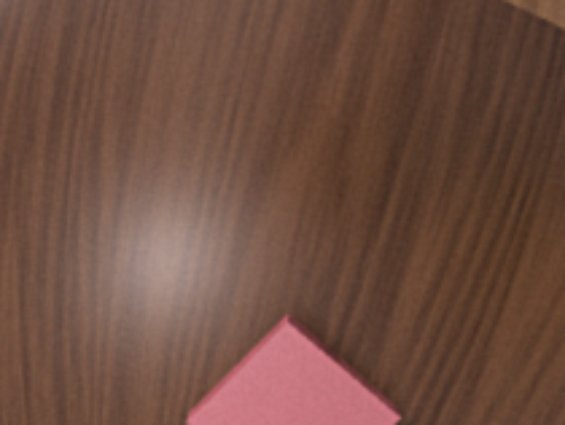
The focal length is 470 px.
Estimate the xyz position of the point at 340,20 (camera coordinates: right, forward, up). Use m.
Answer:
(0.021, 0.165, 0.072)

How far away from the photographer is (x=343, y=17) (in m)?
0.164

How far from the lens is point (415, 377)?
0.190 metres

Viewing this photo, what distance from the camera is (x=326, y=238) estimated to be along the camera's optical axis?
18.0 cm

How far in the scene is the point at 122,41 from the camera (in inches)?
6.64

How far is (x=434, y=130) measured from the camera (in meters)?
0.171

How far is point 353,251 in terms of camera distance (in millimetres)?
181

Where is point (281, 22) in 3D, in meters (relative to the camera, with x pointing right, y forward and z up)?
(0.000, 0.166, 0.071)

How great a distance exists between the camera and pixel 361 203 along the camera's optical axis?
177mm

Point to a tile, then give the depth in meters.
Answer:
[294,410], 0.186 meters

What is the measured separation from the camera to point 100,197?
18.0 centimetres
